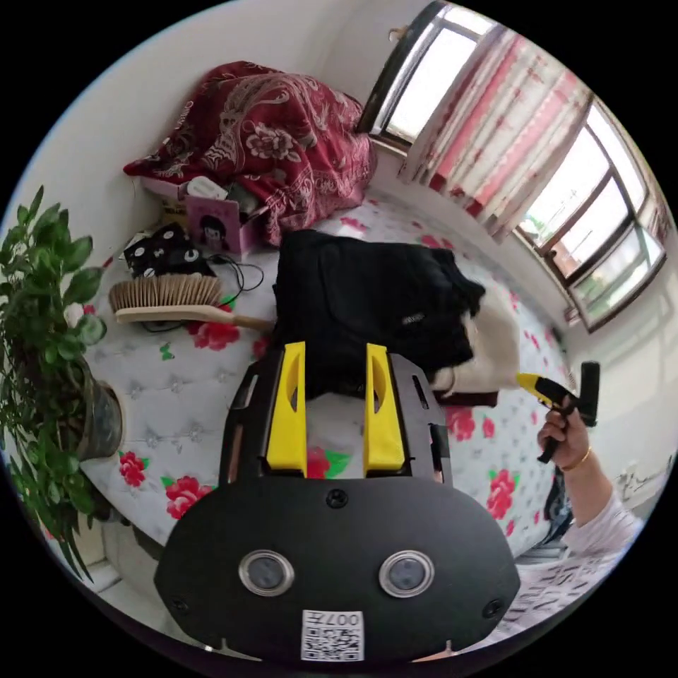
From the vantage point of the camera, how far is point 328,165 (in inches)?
21.98

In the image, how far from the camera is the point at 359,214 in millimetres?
981

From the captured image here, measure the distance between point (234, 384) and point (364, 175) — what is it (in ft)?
4.586

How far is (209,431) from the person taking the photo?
13.02 inches

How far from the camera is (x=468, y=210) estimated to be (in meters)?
1.073

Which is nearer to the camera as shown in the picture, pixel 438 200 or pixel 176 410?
pixel 176 410

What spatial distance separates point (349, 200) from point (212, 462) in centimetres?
117.8

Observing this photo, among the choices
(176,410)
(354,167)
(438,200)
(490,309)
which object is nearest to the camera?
(176,410)

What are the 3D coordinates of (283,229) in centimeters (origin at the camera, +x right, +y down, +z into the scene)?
(-19.2, -38.5, 58.7)

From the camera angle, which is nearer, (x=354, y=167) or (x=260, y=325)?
(x=260, y=325)

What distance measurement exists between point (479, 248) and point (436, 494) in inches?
73.53

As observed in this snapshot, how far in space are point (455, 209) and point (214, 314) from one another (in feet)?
5.337

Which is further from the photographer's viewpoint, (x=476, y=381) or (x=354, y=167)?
(x=354, y=167)

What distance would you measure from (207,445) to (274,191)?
2.163ft

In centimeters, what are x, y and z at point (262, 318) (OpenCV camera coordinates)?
(-20.1, -6.4, 48.4)

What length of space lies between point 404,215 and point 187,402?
5.034 ft

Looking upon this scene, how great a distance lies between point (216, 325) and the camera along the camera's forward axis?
435mm

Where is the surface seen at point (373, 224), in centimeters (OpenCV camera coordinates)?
(18.3, -66.1, 97.6)

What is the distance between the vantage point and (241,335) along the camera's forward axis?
44.6 centimetres

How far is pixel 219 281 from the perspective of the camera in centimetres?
42.8

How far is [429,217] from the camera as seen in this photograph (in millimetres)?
1255

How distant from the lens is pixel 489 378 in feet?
1.239

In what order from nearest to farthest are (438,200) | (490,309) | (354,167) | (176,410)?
1. (176,410)
2. (490,309)
3. (354,167)
4. (438,200)
